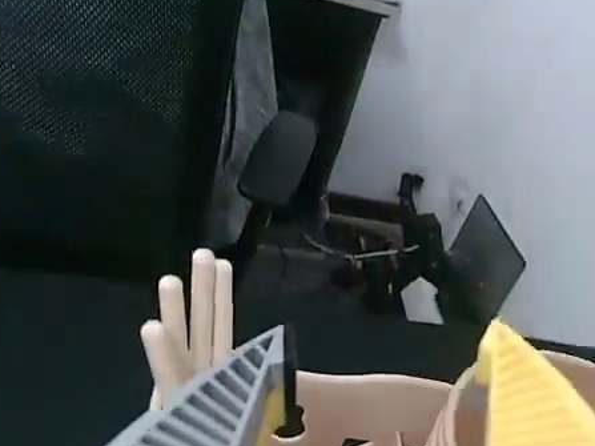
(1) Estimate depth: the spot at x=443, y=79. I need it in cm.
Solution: roughly 138.3 centimeters
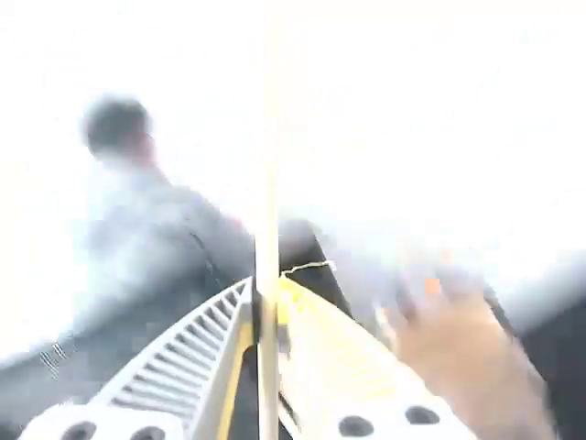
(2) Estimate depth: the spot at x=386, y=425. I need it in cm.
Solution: roughly 7.1 centimeters
